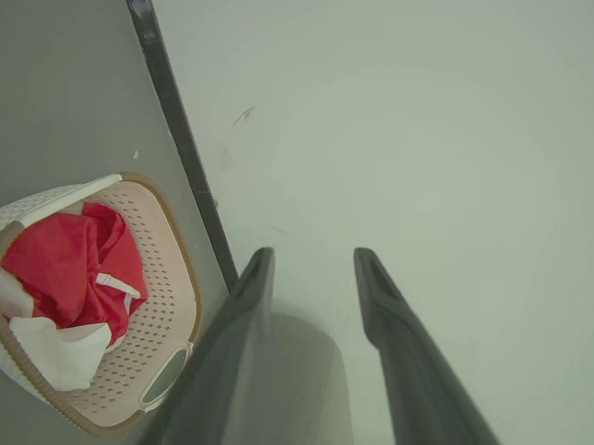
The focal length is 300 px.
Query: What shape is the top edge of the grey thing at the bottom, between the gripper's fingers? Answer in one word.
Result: Curved
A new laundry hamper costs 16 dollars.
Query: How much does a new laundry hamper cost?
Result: A new laundry hamper costs 16 dollars.
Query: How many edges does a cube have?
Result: Twelve edges
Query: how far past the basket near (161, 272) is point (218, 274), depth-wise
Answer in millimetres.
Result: 341mm
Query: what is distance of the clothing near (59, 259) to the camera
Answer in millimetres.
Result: 350mm
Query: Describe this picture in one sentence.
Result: A gripper's two fingers point towards a plain pale surface, with a light basket holding red and white cloth on the grey floor to the left.
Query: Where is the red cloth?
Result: The red cloth is in the basket.
